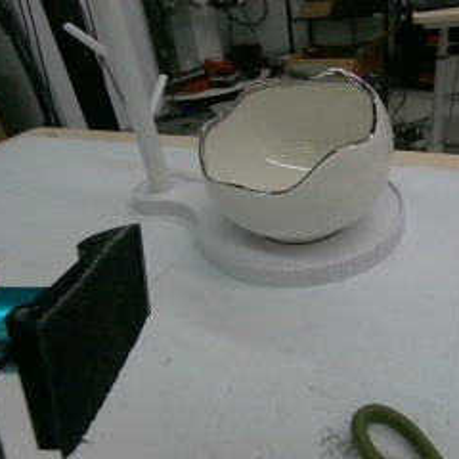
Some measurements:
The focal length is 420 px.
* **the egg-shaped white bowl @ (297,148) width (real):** 0.122 m
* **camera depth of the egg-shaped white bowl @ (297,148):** 0.340 m
